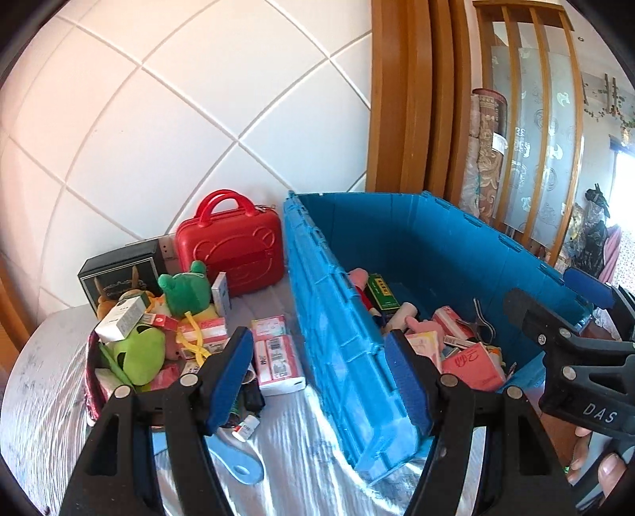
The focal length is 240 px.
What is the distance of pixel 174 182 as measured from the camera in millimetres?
576

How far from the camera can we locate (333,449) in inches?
12.77

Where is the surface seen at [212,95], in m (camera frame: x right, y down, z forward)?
(-0.282, -0.473, 0.497)

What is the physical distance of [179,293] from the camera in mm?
463

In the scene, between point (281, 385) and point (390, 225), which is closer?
point (281, 385)

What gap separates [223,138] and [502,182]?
1.340 m

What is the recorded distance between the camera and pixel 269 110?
23.15 inches

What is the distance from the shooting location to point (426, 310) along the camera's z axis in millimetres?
610

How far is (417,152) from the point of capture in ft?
2.303

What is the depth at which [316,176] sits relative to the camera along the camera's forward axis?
0.759 metres

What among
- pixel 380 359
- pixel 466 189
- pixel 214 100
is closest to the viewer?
pixel 380 359

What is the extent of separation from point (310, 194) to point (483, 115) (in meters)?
0.987

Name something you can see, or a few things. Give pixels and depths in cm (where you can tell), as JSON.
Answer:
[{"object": "worktop", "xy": [36, 397]}, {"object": "black box", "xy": [119, 272], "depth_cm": 48.9}, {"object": "red case", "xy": [232, 246], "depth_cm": 57.7}, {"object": "green frog plush", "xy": [187, 287], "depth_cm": 47.6}, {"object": "blue crate", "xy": [341, 337], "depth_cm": 19.7}]

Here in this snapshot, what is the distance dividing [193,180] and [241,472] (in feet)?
2.297

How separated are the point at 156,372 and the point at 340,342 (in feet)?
1.299

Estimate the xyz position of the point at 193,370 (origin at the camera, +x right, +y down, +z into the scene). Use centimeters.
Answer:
(-22.9, 18.9, 38.5)

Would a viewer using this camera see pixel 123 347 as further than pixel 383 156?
No

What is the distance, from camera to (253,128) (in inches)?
23.58
